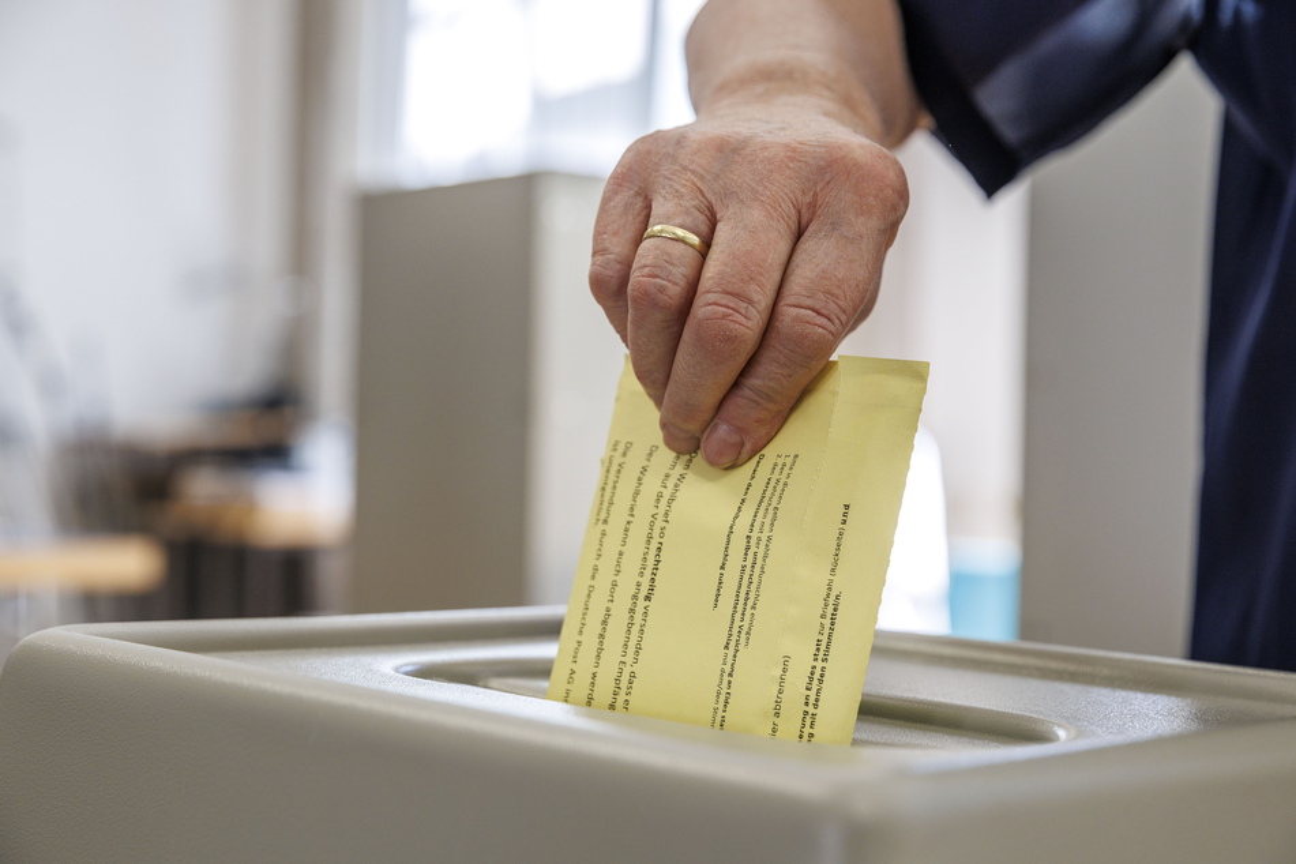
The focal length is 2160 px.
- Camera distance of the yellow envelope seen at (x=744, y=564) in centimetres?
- Around 87.3 cm.
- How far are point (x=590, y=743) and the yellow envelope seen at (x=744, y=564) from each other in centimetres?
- Close to 18.0 cm.
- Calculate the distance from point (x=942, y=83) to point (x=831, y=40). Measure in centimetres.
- Straight line: 11.5 cm.
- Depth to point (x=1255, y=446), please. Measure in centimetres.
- Somewhere near 113.4 cm.
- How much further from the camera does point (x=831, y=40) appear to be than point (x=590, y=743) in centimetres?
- Point (x=831, y=40) sits 36.2 cm further back.
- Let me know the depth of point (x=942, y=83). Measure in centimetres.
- It's 116.4 cm away.
